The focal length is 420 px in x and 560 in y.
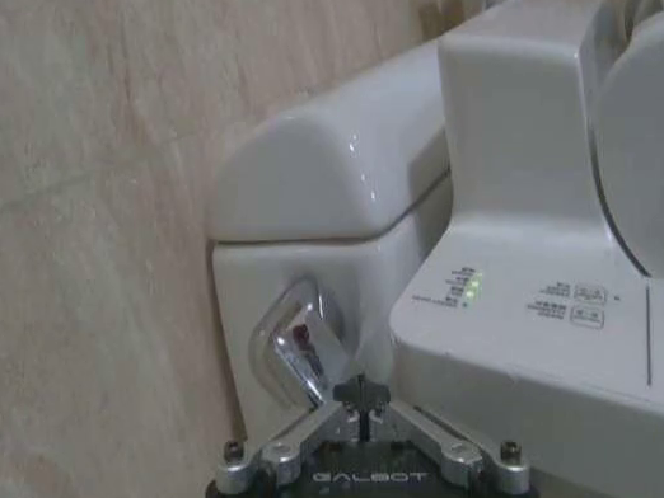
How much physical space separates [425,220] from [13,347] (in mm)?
230

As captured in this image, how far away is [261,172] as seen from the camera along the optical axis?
0.265 m

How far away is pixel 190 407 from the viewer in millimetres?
281

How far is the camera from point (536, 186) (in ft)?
0.666

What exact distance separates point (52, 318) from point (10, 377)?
0.028m

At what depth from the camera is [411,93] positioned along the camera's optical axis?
290 mm

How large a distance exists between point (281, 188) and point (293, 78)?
17.0 cm

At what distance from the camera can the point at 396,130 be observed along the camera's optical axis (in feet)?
0.856

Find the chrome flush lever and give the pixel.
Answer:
[303, 344]

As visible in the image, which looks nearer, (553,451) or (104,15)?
(553,451)

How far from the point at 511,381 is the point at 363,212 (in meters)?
0.118

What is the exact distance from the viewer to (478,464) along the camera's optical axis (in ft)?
0.402

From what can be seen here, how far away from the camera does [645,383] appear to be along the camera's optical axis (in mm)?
123

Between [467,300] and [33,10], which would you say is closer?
[467,300]

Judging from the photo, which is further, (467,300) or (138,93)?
(138,93)

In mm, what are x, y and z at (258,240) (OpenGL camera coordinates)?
(-49, 4, -278)

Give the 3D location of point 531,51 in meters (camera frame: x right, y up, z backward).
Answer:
(0.092, 0.068, -0.190)

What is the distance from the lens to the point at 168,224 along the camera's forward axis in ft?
0.935
